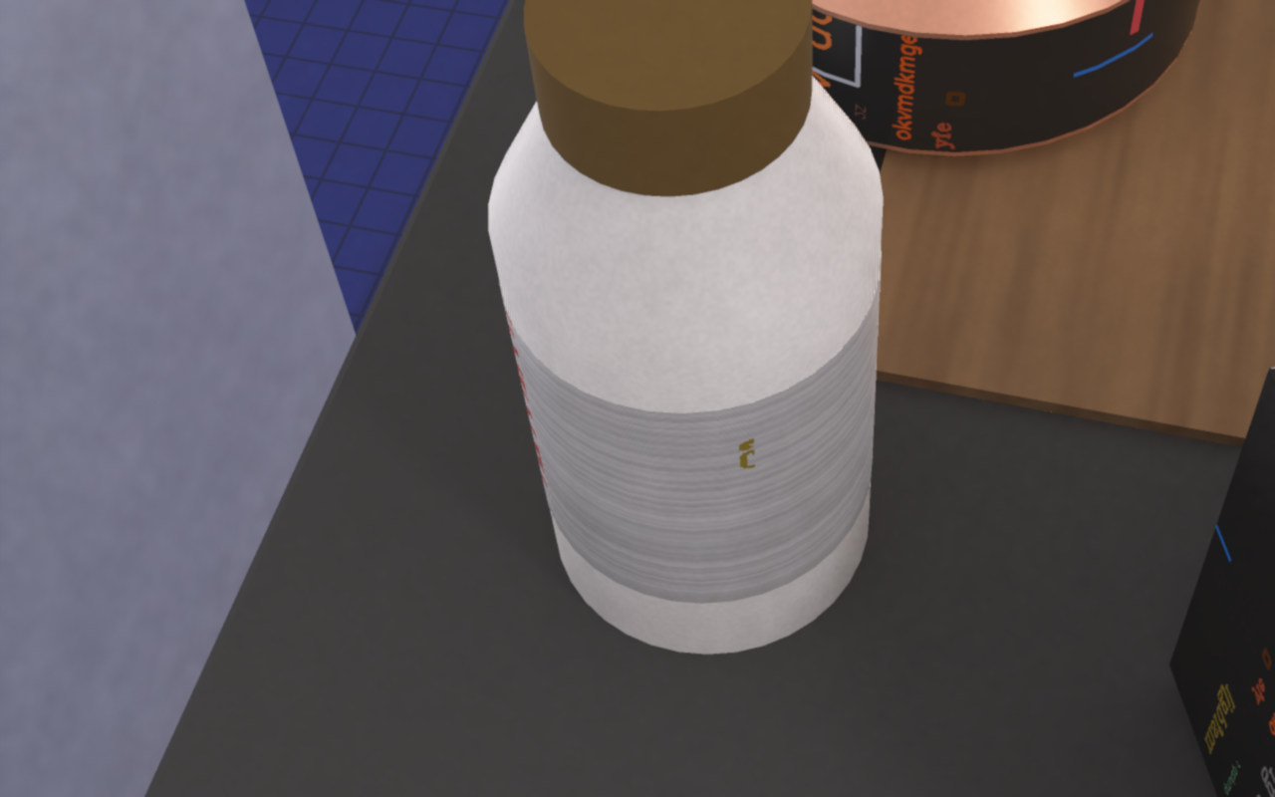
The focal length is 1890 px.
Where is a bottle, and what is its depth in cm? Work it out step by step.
Location: (693, 313)
Edges: (509, 327), (878, 327)
Span in the image = 878 - 509 = 369 px
Physical span ≈ 4.4 cm
Depth = focal length · physical span / span in the image = 1890 · 4.4 / 369 = 22.5 cm
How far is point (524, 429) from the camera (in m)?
0.291
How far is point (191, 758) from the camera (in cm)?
26.3
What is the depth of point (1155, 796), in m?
0.249
